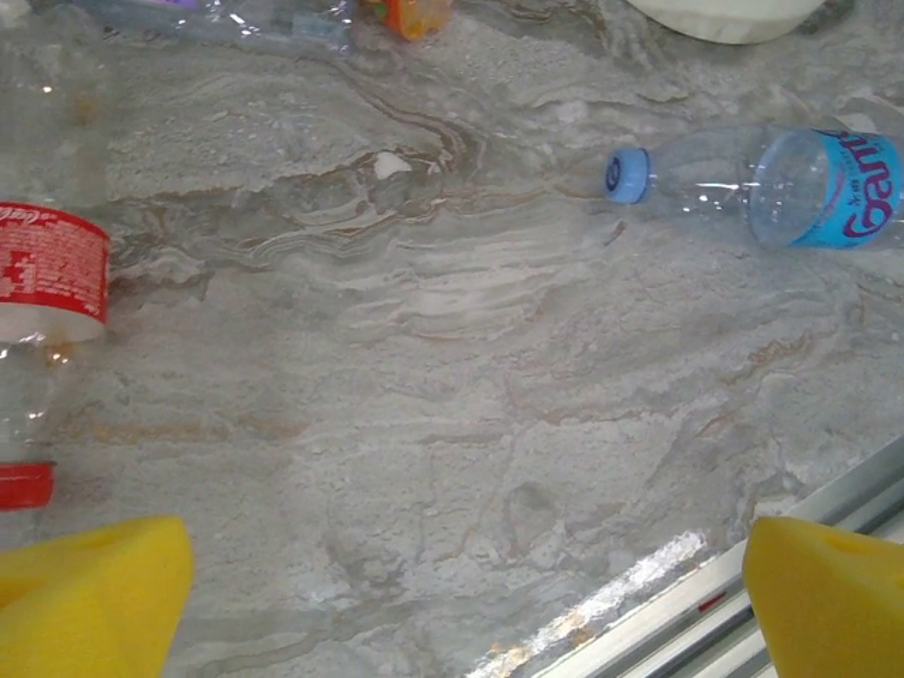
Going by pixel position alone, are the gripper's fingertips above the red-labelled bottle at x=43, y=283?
No
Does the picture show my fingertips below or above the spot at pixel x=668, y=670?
Above
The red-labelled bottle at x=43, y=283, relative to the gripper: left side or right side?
Left
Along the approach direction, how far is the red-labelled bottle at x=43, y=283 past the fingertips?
About 14.7 centimetres
